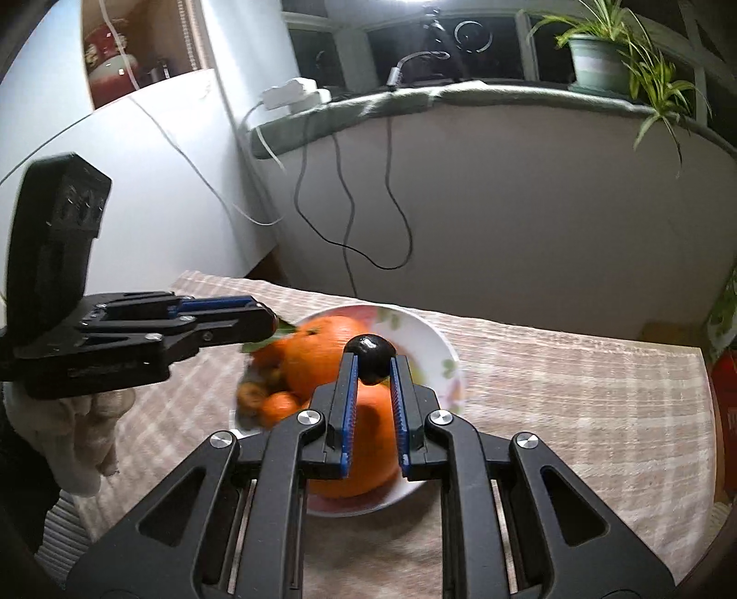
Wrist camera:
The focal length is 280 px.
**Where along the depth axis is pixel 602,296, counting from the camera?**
17.8 inches.

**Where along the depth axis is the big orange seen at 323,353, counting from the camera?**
7.4 inches.

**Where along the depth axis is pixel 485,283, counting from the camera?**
22.4 inches.

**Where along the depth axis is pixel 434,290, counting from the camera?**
25.3 inches.

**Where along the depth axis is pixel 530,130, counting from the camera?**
13.2 inches.

